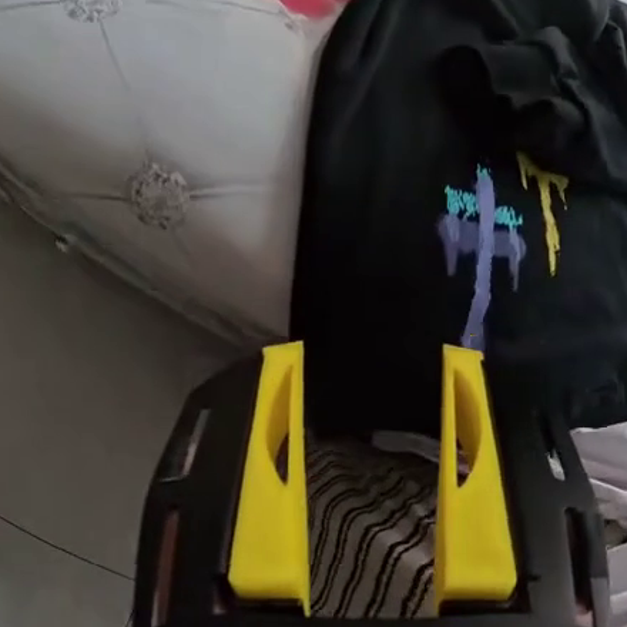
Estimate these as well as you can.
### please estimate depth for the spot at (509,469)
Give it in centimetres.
approximately 7.3 centimetres

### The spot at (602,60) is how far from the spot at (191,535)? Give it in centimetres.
approximately 39.0 centimetres

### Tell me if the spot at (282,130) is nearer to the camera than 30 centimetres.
yes

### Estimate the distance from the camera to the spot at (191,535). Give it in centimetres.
approximately 6.7 centimetres

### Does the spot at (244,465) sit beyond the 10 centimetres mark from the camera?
no

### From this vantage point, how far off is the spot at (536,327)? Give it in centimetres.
approximately 20.8 centimetres

